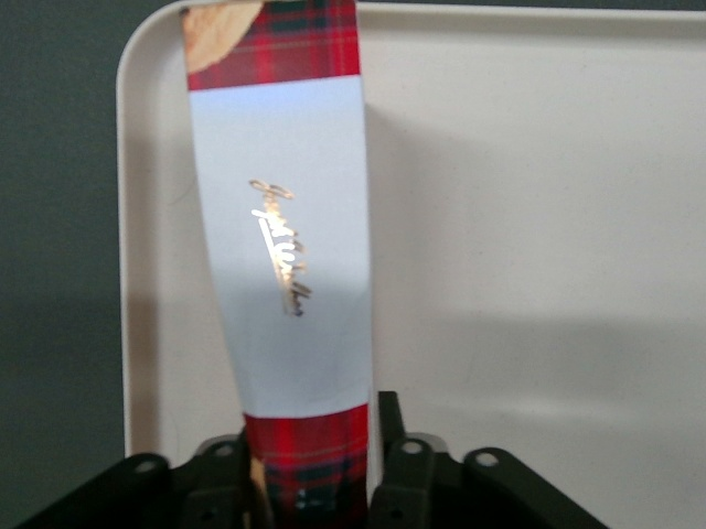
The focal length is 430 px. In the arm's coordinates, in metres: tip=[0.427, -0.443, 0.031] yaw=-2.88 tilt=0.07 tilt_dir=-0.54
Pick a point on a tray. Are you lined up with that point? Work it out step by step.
Tray: at (537, 153)
Spot straight below the gripper: (324, 407)
Error right in the image: about 0.087 m
Error up in the image: about 0.098 m
Image right, in the arm's axes = (cos(yaw), sin(yaw)) = (cos(-2.88), sin(-2.88)) = (-0.966, -0.259)
Image up, in the arm's axes = (-sin(yaw), cos(yaw)) = (0.259, -0.966)
Move = error right * image right + error up * image up = 0.087 * (-0.966, -0.259) + 0.098 * (0.259, -0.966) = (-0.059, -0.117) m
Target = tip + move = (0.427, -0.443) + (-0.059, -0.117) = (0.368, -0.560) m
Length of the move = sqrt((-0.059)^2 + (-0.117)^2) = 0.131 m
Lined up (within 0.02 m)? 0.131 >= 0.02, so no
